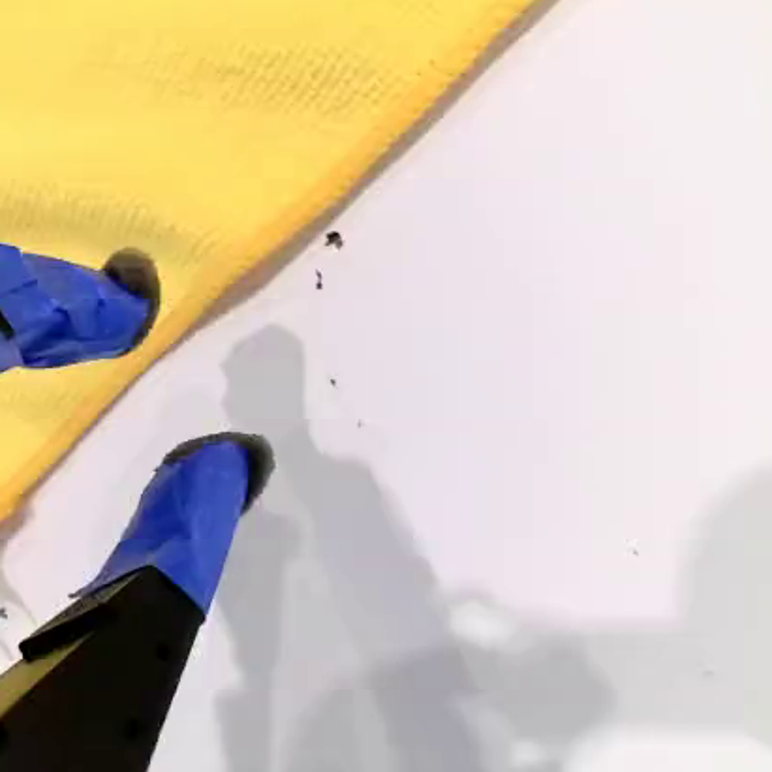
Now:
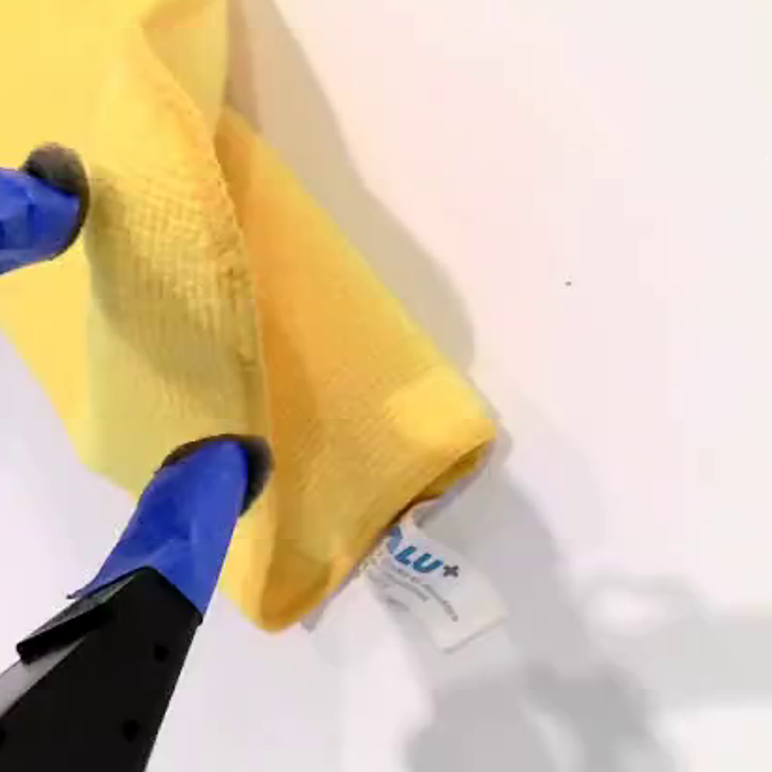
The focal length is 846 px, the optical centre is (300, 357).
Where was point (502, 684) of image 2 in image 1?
hidden
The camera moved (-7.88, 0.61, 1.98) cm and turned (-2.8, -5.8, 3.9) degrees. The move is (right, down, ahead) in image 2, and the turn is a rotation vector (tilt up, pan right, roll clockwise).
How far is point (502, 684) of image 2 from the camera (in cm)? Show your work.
Same point in image 1: hidden, so can't triangulate
Depth ≈ 19.0 cm
